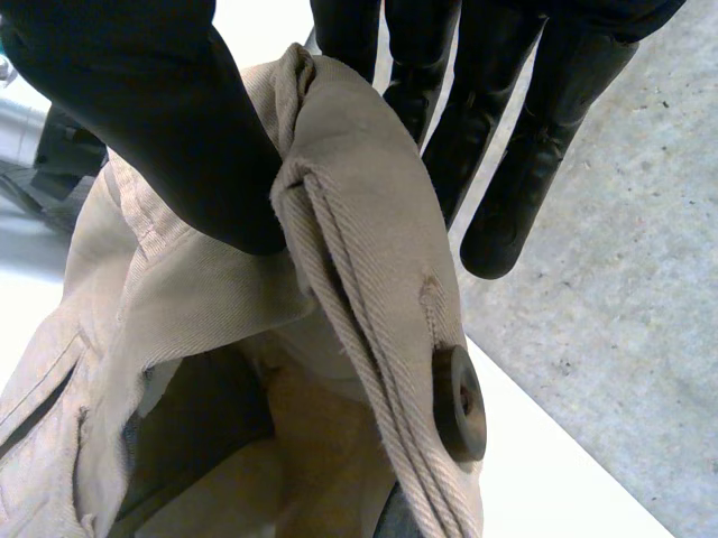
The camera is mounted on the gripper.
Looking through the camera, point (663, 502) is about 23 inches away.
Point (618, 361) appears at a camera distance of 24 inches.
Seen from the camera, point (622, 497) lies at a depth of 23 inches.
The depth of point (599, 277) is 24 inches.
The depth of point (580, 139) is 25 inches.
